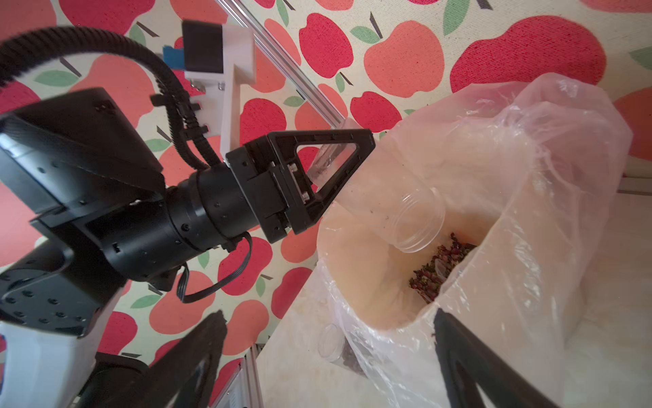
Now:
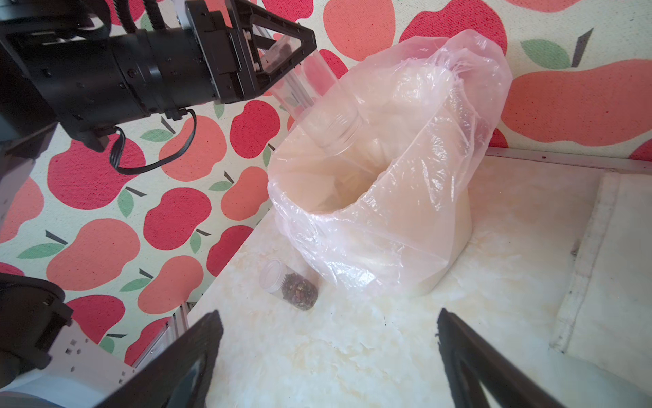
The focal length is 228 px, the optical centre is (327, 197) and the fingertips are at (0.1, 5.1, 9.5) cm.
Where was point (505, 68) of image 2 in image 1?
[616, 120]
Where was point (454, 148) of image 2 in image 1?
[550, 254]
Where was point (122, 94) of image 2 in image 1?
[179, 247]
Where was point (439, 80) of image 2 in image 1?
[511, 143]
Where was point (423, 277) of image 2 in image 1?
out of view
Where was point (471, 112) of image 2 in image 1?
[569, 192]
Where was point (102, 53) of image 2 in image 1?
[159, 212]
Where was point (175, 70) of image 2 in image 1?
[224, 213]
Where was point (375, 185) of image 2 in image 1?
[438, 302]
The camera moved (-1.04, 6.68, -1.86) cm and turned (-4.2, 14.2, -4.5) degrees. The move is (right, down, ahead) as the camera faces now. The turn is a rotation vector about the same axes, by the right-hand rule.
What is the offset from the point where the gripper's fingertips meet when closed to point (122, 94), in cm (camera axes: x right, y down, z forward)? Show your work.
Same point in image 1: (179, 247)
Lens distortion: small, but non-square pixels can throw off triangulation
Estimated depth ~ 14.9 cm
Right of the camera ~ -13.5 cm
Down from the camera ~ -6.2 cm
From the fingertips = (right, down, depth) - fingertips = (-13.5, -6.2, 14.9) - (0.1, 5.1, 9.5) = (-13.6, -11.3, 5.4) cm
Between the fingers? no
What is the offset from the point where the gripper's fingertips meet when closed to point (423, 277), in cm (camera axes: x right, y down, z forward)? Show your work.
Same point in image 1: out of view, so can't triangulate
Estimated depth ~ 19.5 cm
Right of the camera ~ 8.2 cm
Down from the camera ~ 6.4 cm
From the fingertips = (right, down, depth) - fingertips = (8.2, 6.4, 19.5) - (0.1, 5.1, 9.5) = (8.1, 1.3, 10.0) cm
Between the fingers? no
